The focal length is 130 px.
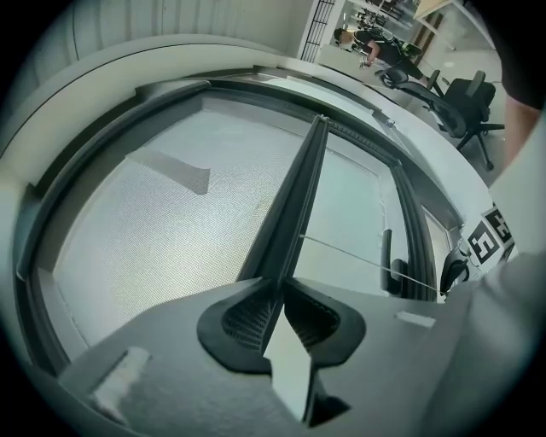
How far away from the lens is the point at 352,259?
206 millimetres

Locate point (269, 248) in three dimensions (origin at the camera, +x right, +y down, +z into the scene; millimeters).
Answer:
(-5, 32, 114)

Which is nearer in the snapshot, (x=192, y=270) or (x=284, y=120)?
(x=192, y=270)

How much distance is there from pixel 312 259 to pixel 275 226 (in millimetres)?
112

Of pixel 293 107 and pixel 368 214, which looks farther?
pixel 293 107

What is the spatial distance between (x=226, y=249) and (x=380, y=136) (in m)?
0.54

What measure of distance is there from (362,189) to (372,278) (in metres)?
0.23

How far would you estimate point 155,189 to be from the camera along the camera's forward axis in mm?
193

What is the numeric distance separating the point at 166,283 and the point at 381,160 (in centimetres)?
60.6

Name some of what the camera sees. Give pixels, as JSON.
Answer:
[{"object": "window screen", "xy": [153, 223]}]

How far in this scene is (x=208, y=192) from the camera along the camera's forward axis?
0.21 meters

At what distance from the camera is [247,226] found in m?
0.20

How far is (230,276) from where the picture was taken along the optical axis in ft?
0.52

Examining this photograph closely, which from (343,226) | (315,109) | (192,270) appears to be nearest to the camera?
(192,270)

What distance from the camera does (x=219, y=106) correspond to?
0.37 metres

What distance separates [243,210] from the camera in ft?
0.69

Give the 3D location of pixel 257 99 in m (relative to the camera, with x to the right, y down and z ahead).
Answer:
(-0.056, -0.373, 0.337)

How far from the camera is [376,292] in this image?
17.8cm
